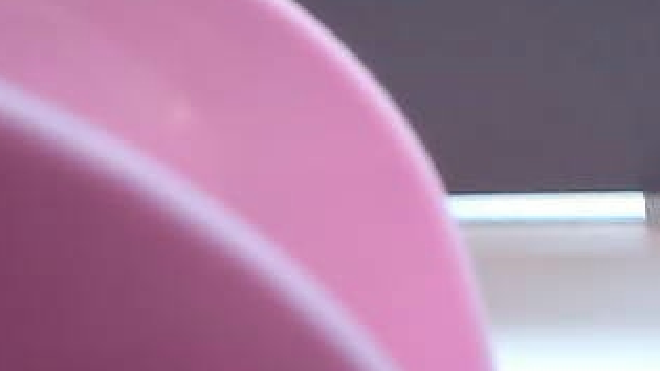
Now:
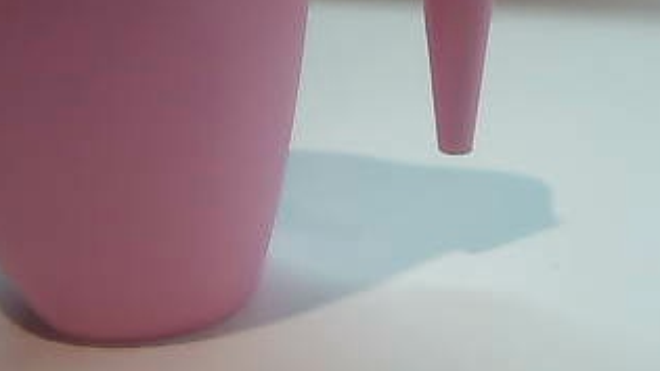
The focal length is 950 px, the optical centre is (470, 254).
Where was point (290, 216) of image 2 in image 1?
out of view
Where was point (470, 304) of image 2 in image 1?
out of view
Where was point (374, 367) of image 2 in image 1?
out of view
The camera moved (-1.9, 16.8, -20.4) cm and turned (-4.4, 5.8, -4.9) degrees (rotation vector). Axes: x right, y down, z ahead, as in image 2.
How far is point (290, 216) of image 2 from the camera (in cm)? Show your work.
In image 1: out of view, so can't triangulate
Depth by eye ≈ 40.9 cm
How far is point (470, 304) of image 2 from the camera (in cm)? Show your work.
In image 1: out of view, so can't triangulate
Depth by eye ≈ 36.0 cm
